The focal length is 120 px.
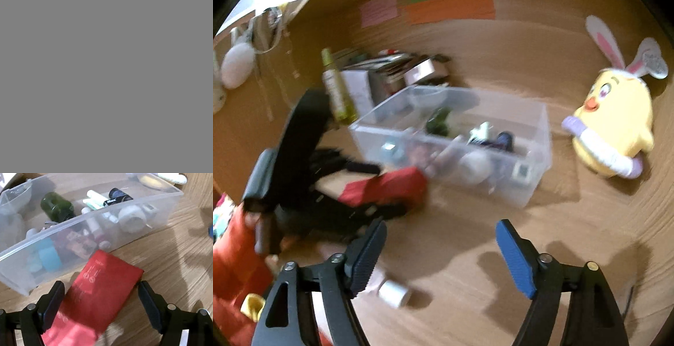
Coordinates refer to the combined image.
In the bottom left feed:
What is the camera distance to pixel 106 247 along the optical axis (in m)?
0.15

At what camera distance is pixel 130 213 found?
11.7 centimetres

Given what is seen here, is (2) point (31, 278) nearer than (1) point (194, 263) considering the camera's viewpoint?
Yes

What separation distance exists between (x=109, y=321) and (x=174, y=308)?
57 mm

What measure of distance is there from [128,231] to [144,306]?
0.298 feet

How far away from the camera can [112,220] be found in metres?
0.11

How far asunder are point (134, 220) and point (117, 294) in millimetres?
83

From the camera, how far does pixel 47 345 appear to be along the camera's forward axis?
0.09m

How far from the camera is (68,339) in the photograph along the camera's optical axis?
0.300ft

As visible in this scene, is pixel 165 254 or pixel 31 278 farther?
pixel 165 254

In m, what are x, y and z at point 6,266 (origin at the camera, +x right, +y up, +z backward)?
(-0.080, -0.007, -0.073)

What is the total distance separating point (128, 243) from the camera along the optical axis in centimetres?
17.3

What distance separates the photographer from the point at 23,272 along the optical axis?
0.304ft

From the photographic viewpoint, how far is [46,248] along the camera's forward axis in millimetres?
89

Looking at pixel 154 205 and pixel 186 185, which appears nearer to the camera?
pixel 154 205

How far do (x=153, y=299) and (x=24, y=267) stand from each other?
0.11 m

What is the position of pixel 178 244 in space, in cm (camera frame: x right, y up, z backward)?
(12.1, 2.3, -17.7)
